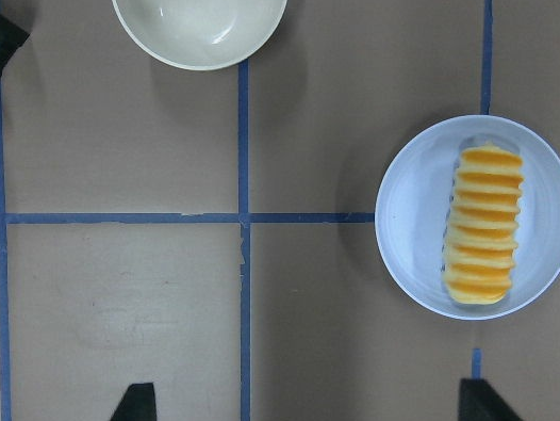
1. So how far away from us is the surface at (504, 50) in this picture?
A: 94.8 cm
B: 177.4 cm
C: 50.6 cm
C
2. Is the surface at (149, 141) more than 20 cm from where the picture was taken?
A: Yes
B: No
A
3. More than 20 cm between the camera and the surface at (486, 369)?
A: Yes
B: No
A
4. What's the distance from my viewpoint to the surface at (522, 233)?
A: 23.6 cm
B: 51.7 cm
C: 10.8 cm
B
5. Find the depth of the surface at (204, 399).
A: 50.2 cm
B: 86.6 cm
A
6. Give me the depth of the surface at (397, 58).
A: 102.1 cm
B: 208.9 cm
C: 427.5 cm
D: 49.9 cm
D
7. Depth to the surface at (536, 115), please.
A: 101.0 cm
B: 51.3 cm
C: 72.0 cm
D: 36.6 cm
B
